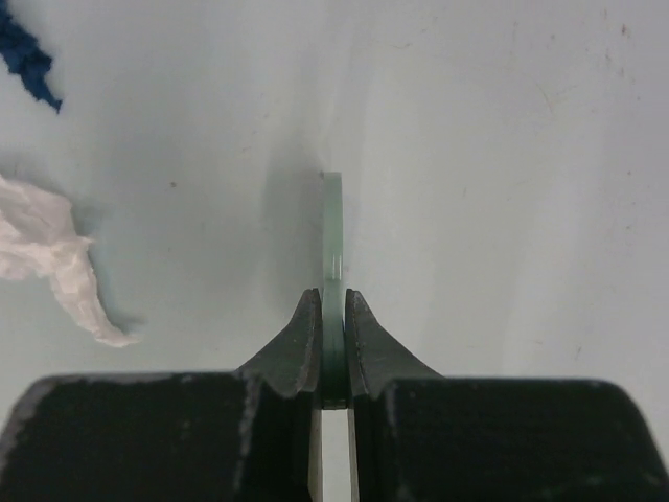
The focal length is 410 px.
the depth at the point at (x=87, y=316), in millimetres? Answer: 290 millimetres.
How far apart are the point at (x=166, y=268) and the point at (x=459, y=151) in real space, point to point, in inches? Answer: 9.7 inches.
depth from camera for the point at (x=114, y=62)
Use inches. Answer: 11.4 inches.
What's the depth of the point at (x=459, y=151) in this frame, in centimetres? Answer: 33.5 centimetres.
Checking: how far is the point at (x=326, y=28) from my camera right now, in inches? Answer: 12.4 inches.
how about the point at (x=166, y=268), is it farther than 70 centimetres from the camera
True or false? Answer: False.
